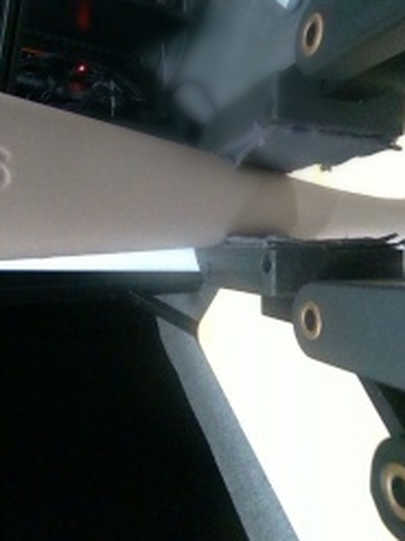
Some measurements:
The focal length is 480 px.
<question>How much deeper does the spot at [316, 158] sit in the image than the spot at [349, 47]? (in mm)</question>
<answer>29 mm</answer>
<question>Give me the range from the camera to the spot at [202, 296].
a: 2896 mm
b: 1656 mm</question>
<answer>b</answer>
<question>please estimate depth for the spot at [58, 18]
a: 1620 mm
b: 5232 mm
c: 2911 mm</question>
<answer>a</answer>
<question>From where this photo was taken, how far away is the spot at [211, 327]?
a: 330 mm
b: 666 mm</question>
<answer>b</answer>
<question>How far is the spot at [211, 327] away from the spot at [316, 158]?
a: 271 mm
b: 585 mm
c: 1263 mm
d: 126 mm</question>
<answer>b</answer>
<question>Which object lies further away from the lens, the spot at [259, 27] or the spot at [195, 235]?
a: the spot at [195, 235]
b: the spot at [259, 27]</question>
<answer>b</answer>
